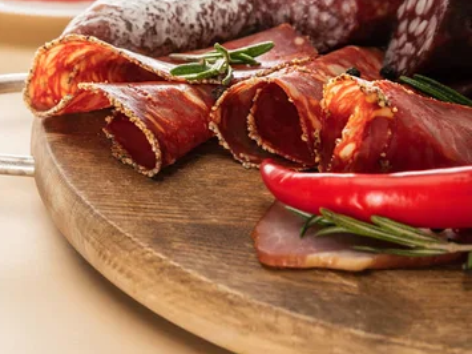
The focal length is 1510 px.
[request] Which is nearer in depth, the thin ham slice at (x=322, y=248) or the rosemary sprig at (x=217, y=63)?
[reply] The thin ham slice
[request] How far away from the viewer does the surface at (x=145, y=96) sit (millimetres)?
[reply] 614 millimeters
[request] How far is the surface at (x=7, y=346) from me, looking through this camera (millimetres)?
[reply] 561 millimeters
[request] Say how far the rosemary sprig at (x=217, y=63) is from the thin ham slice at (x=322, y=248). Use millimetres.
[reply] 132 millimeters
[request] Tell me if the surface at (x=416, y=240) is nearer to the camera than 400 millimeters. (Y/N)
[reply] N
